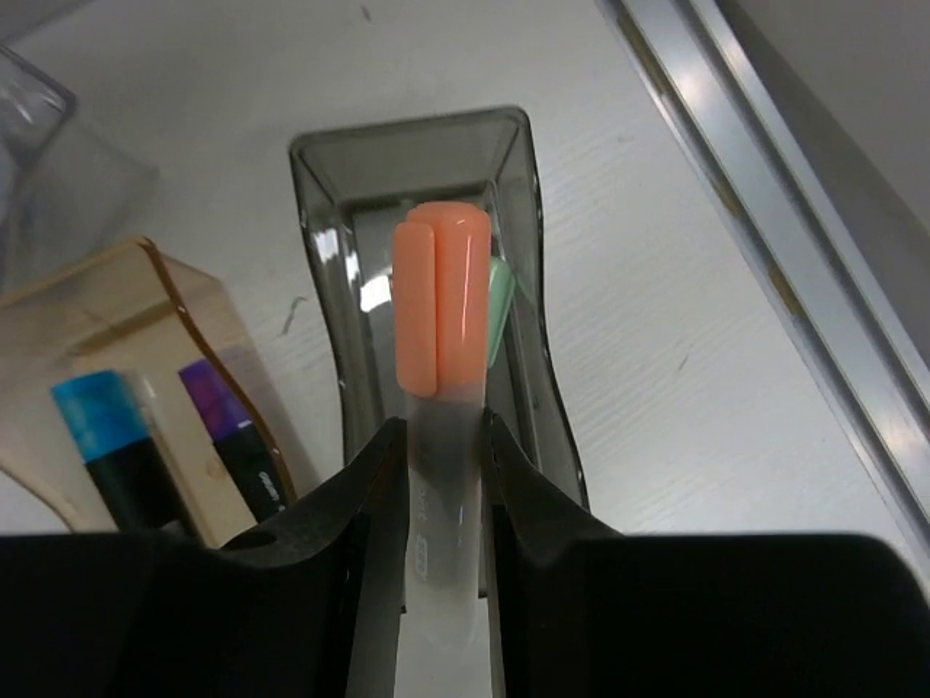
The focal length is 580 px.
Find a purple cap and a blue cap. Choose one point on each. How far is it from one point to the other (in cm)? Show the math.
Purple cap: at (224, 415), depth ~ 22.7 cm
Blue cap: at (95, 403), depth ~ 22.0 cm
Difference across the image ~ 4.8 cm
Depth difference = 22.7 - 22.0 = 0.7 cm
Distance = sqrt(difference across the image**2 + depth difference**2) = sqrt(4.8**2 + 0.7**2) = 4.9 cm
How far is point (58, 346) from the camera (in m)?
0.243
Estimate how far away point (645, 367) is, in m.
0.261
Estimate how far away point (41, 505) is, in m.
0.243
